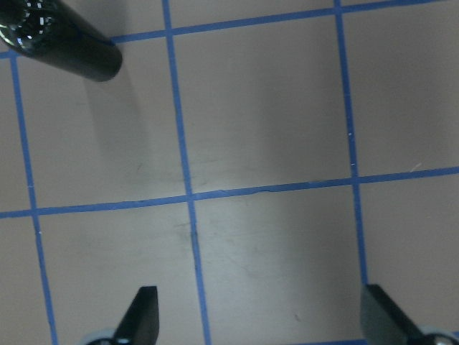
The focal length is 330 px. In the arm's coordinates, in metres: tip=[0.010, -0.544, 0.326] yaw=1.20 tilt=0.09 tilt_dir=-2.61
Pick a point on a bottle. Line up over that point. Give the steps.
Bottle: at (44, 30)
Spot straight below the gripper: (255, 201)
Offset right in the image ~ -0.206 m
Offset up in the image ~ 0.191 m
Image right, in the arm's axes = (cos(yaw), sin(yaw)) = (cos(1.20), sin(1.20)) = (0.362, 0.932)
Image up, in the arm's axes = (-sin(yaw), cos(yaw)) = (-0.932, 0.362)
Move = offset right * image right + offset up * image up = -0.206 * (0.362, 0.932) + 0.191 * (-0.932, 0.362) = (-0.253, -0.123) m
Target = tip + move = (0.010, -0.544) + (-0.253, -0.123) = (-0.243, -0.667) m
Length of the move = sqrt((-0.253)**2 + (-0.123)**2) = 0.281 m
Already lined up (within 0.02 m)? 0.281 >= 0.02, so no
